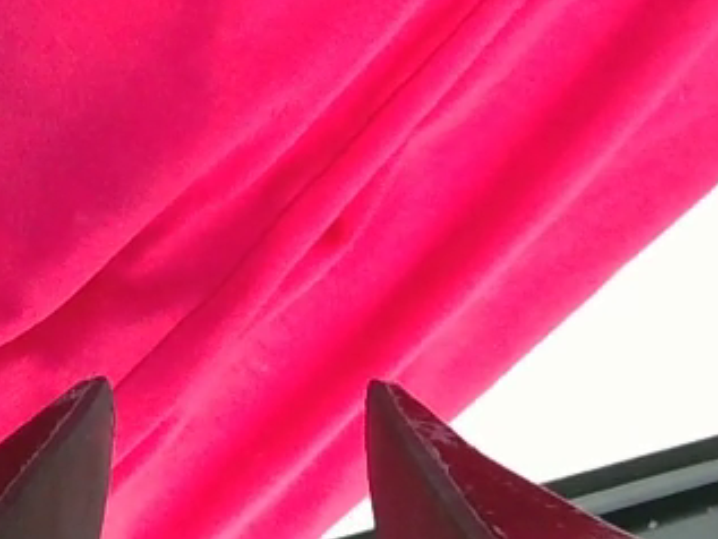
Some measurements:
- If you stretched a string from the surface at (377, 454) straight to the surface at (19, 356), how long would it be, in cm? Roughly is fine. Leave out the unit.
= 9
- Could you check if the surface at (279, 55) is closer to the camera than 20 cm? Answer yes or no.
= Yes
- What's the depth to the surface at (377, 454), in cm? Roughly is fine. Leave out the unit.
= 14
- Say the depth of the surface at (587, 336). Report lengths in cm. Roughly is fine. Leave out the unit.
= 25
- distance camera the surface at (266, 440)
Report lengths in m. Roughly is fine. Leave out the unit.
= 0.22
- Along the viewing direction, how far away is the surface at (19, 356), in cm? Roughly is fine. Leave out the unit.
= 18
